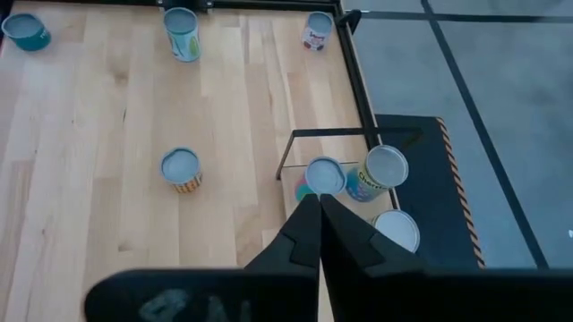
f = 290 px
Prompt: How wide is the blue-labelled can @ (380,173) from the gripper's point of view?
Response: 2.3 inches

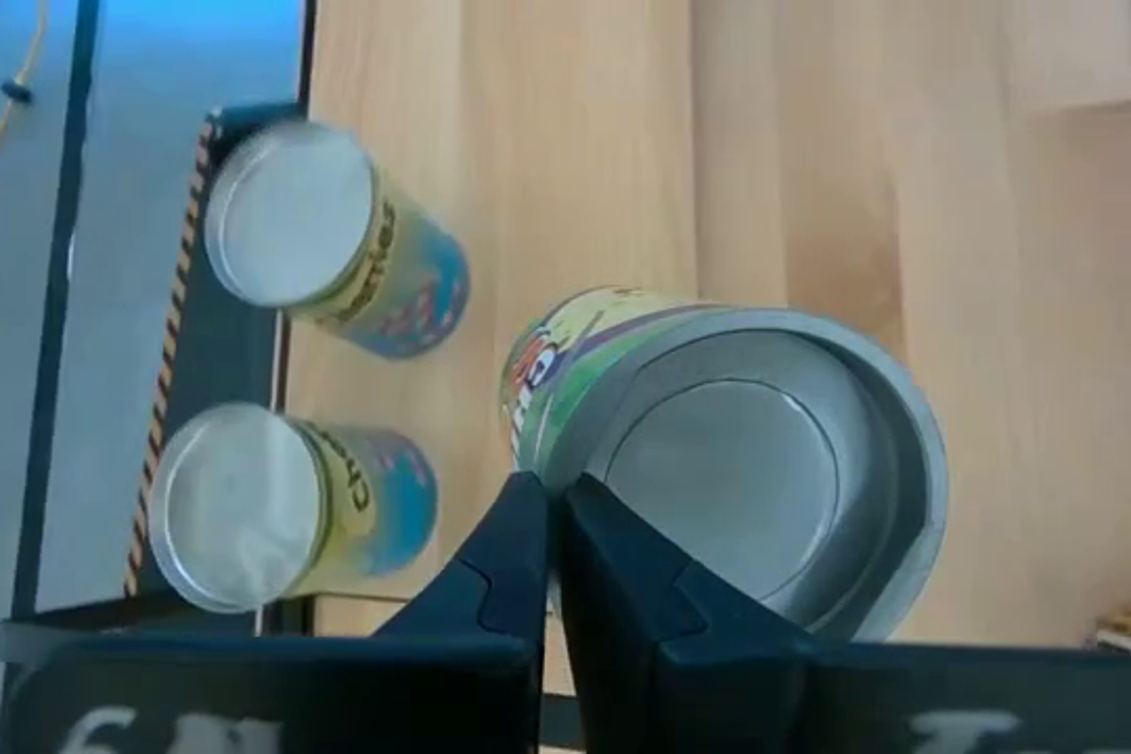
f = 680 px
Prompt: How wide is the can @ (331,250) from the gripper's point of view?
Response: 2.3 inches

